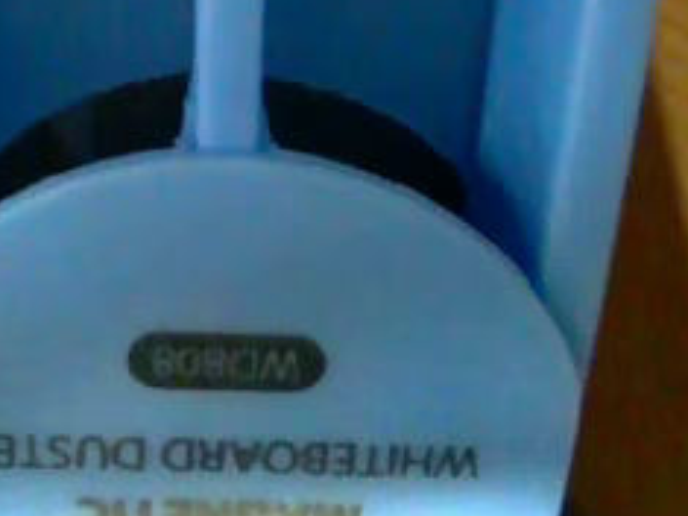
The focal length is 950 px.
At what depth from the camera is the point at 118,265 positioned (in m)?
0.060

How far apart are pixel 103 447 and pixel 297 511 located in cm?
1.4

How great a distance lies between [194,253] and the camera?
0.060m

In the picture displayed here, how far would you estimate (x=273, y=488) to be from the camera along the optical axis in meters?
0.067

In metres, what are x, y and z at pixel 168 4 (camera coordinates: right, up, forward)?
(-0.013, 0.019, 0.068)

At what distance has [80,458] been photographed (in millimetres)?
65

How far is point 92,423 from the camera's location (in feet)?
0.210

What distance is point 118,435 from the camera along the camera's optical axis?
64mm

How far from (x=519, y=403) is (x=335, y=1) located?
3.2 centimetres

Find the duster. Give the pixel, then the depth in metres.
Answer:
(223, 77), 0.060 metres

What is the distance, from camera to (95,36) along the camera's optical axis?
6.9cm

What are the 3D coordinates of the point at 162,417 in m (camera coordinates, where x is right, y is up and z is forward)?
(-0.012, -0.011, 0.064)

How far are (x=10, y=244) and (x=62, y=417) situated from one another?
0.013 metres

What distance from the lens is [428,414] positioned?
6.7cm
